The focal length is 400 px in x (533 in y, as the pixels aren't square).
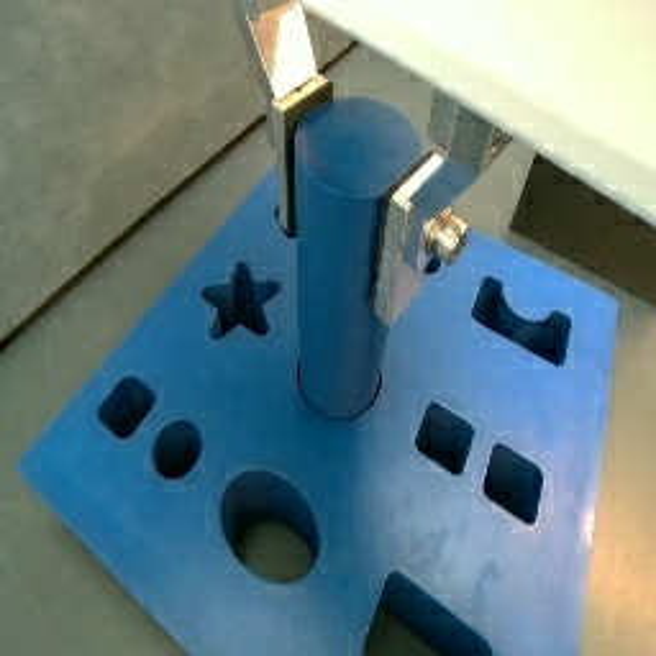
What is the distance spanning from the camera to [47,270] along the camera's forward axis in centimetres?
27.2

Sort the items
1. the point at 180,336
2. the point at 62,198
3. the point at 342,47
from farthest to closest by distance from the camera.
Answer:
1. the point at 342,47
2. the point at 62,198
3. the point at 180,336

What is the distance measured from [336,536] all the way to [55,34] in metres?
0.320

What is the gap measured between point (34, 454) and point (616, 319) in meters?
0.292

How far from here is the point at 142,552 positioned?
15.4cm

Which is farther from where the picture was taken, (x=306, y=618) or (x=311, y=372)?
(x=311, y=372)

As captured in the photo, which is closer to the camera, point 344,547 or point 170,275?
point 344,547

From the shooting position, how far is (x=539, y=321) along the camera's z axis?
21.5 centimetres

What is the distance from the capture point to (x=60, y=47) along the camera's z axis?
28.6 cm

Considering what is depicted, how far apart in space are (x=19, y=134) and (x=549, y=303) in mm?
343

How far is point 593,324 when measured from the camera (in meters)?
0.213

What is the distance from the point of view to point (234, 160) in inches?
14.41

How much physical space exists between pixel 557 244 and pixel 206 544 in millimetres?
307

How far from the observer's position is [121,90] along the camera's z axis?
1.022 ft

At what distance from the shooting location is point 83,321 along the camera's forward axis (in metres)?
0.272

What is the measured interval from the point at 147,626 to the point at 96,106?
272mm

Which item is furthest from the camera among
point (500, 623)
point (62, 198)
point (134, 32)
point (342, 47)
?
point (342, 47)

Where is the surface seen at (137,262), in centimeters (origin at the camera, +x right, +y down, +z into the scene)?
(-13.8, -3.8, 30.0)

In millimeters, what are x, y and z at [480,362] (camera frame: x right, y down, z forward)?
(80, 12, 199)

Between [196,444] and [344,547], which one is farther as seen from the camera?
[196,444]

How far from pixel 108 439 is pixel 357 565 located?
11.5 cm

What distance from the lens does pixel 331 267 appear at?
0.427ft

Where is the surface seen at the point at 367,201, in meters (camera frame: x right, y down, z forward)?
(0.013, -0.028, 0.114)
